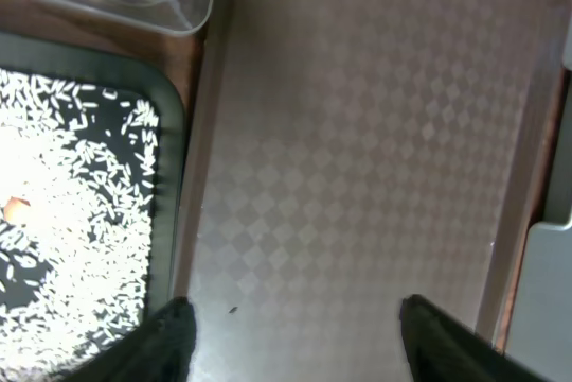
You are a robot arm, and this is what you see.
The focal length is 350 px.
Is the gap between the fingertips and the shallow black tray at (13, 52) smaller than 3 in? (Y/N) N
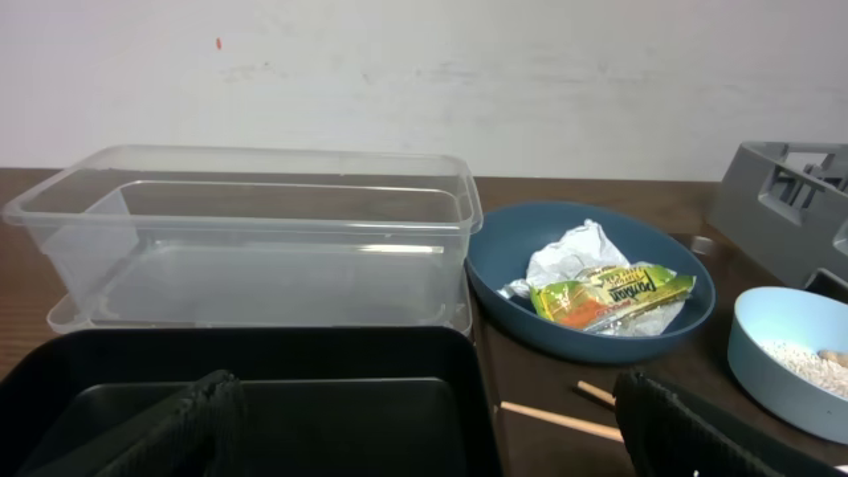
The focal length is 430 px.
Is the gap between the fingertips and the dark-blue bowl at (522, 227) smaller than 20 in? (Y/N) Y
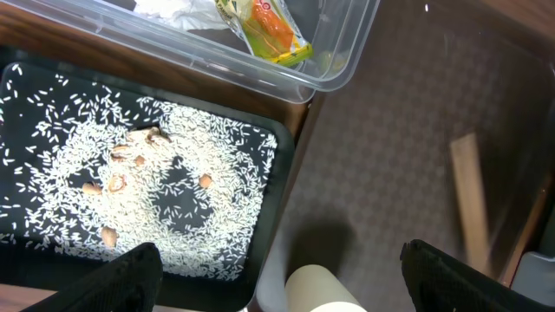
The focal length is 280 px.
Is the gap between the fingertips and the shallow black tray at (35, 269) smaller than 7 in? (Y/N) N
